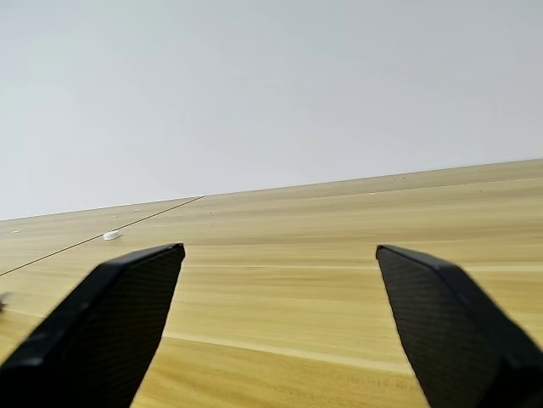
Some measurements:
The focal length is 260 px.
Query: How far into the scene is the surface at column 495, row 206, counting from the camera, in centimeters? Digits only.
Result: 33.0
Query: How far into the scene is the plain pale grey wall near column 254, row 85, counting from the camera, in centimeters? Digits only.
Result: 54.8
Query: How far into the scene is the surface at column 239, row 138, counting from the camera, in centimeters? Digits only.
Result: 60.9
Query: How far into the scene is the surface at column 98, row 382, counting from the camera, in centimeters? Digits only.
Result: 5.5
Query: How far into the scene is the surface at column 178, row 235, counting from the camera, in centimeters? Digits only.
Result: 44.7
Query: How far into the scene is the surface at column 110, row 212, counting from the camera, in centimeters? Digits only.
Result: 73.2
